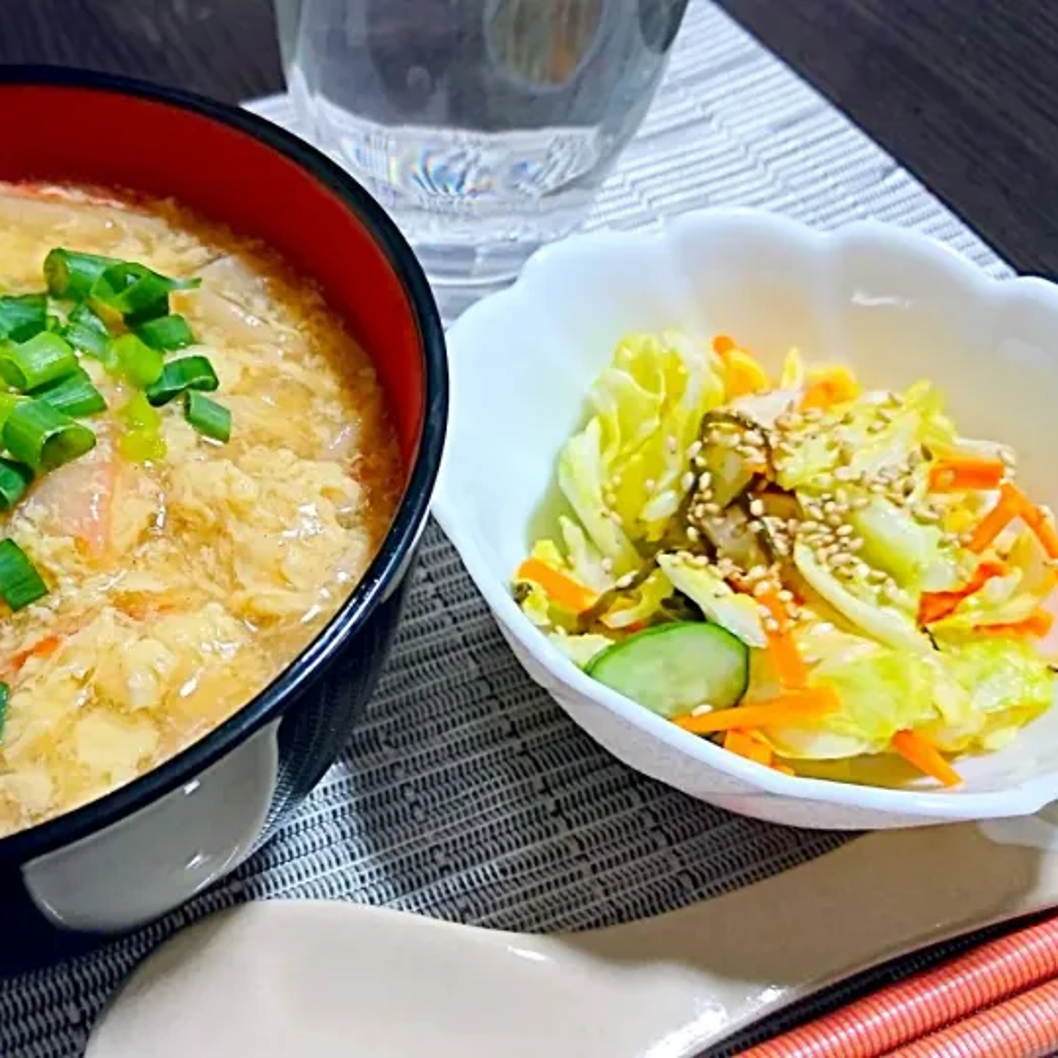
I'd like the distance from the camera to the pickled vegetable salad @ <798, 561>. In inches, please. 13.8 inches or so.
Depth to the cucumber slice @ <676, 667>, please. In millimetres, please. Close to 332 millimetres.
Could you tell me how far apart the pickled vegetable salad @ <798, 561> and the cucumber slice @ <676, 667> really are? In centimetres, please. Estimated: 3.4 centimetres.
